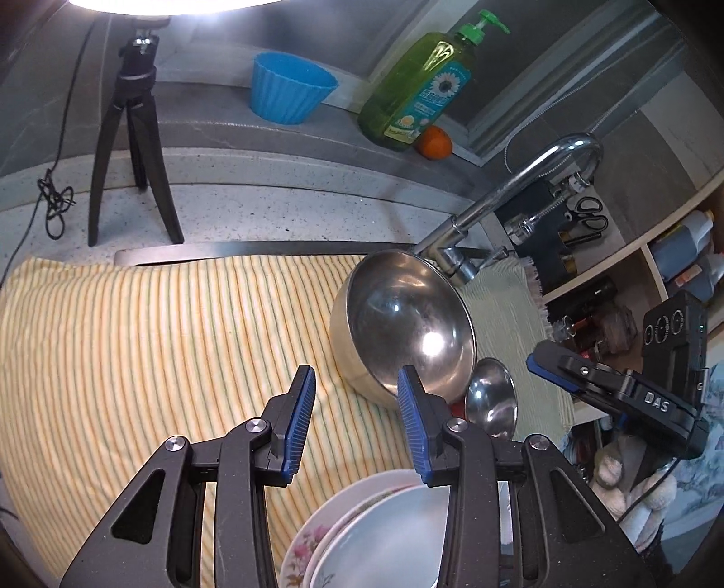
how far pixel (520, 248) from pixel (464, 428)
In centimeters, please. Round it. ~68 cm
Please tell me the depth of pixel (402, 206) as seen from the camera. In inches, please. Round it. ~19 in
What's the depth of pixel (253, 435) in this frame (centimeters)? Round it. ~7 cm
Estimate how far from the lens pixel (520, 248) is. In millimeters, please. ~611 mm
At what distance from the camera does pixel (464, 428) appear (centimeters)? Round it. ~7 cm
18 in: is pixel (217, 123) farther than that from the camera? Nope
